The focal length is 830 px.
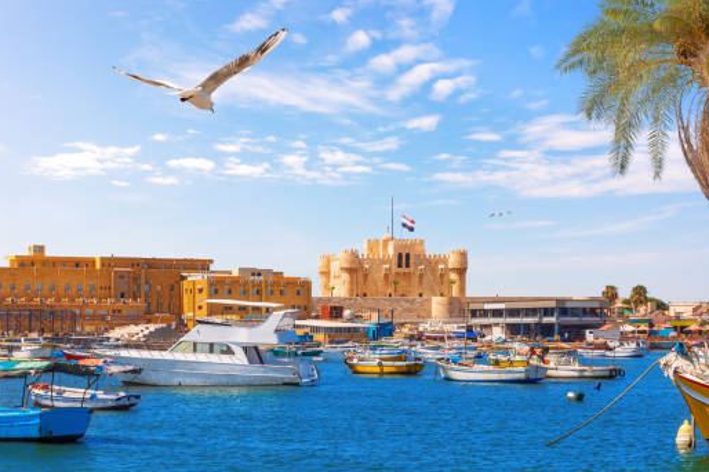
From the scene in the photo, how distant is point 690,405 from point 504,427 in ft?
34.4

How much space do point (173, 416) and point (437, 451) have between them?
1272 centimetres

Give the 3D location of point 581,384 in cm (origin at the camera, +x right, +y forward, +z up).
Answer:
(1536, 5558, -1004)

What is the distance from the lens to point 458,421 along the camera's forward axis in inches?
1366

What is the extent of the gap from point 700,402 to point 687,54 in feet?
33.0

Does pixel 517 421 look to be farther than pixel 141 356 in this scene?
No

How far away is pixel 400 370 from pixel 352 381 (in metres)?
6.18

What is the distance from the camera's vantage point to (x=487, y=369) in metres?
54.2

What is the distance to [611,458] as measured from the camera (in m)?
25.1

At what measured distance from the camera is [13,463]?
23125 mm

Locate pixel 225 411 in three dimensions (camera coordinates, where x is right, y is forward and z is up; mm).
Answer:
(-5612, 36159, -7662)

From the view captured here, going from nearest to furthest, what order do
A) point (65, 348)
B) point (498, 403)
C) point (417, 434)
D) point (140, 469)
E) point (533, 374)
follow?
1. point (140, 469)
2. point (417, 434)
3. point (498, 403)
4. point (533, 374)
5. point (65, 348)

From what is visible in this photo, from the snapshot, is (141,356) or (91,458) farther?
(141,356)

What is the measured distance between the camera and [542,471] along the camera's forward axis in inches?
919

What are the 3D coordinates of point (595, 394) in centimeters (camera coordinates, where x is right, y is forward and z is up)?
(1433, 4888, -941)

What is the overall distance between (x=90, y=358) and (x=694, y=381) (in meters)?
45.1

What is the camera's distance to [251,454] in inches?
1013

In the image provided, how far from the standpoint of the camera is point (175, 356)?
44.6 m

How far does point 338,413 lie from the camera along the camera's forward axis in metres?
37.3

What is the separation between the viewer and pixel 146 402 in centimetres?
3882

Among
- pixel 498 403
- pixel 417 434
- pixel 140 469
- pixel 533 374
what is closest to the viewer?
pixel 140 469

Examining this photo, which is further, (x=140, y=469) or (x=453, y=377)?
(x=453, y=377)

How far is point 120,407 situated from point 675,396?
1221 inches
